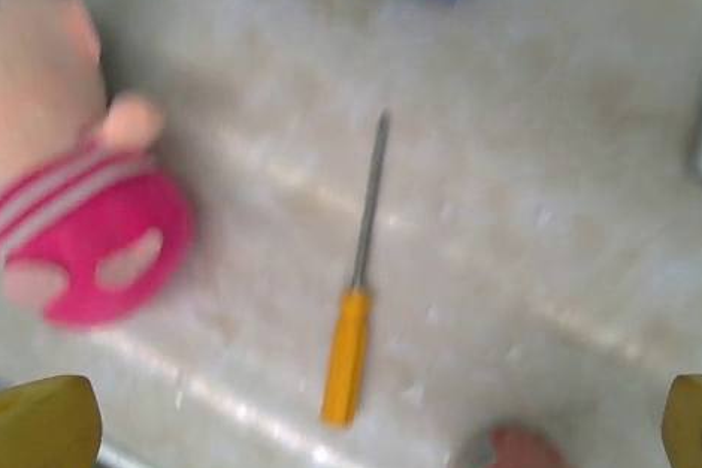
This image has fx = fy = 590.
Would you say the screwdriver seen at column 354, row 281 is less than 30 centimetres from the gripper's fingertips? Reply YES or NO.
YES
